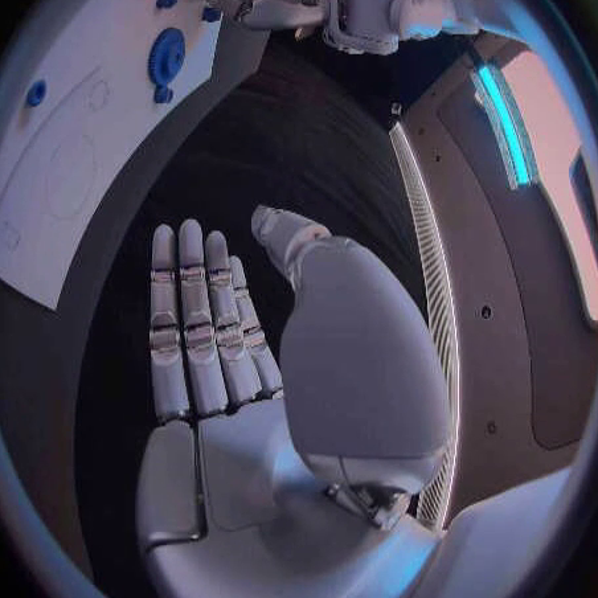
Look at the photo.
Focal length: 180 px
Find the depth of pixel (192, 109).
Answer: Estimated at 23.5 centimetres.
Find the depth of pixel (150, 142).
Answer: Estimated at 16.3 centimetres.
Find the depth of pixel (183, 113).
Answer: Estimated at 21.1 centimetres.
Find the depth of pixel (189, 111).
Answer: Estimated at 23.0 centimetres.
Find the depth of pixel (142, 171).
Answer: Estimated at 17.8 centimetres.
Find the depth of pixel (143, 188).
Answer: Estimated at 20.2 centimetres.
